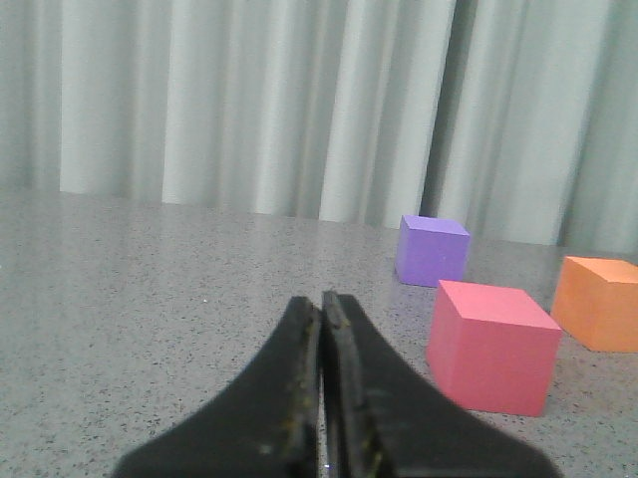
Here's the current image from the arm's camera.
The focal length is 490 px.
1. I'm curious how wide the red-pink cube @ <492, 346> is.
81 millimeters
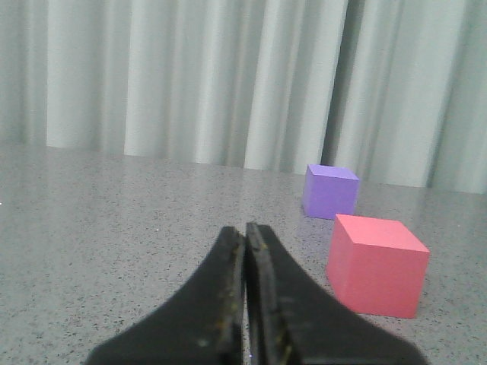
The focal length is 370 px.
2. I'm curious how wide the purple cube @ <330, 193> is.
68 millimeters
